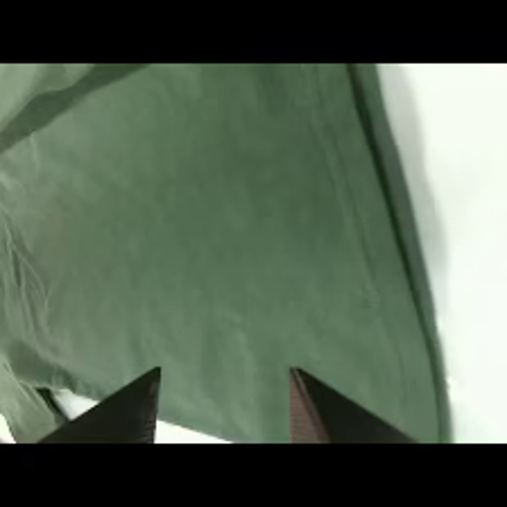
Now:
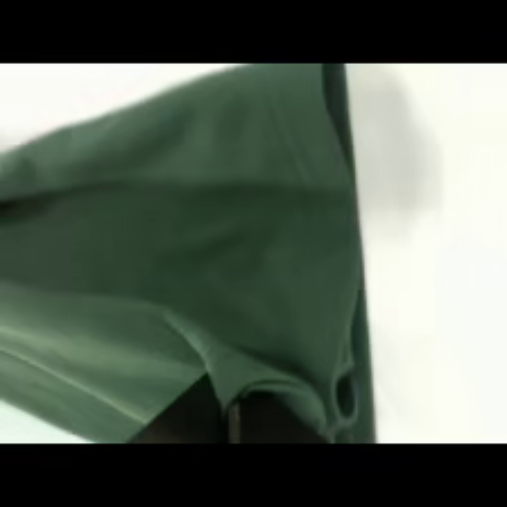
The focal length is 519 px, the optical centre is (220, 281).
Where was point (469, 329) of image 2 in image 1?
out of view
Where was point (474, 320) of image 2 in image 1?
out of view
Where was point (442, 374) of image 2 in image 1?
out of view
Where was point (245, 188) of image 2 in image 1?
out of view
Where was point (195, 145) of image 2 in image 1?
out of view
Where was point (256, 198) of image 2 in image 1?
out of view
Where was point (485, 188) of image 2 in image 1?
out of view
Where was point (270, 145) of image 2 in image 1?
out of view
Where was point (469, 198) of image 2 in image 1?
out of view
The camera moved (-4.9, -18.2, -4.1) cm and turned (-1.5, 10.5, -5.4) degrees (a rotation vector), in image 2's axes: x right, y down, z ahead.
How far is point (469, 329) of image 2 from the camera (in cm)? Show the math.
Match in image 1: out of view, so can't triangulate
Estimated depth ≈ 18.2 cm
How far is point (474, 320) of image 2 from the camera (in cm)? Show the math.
Match in image 1: out of view, so can't triangulate
Estimated depth ≈ 18.0 cm
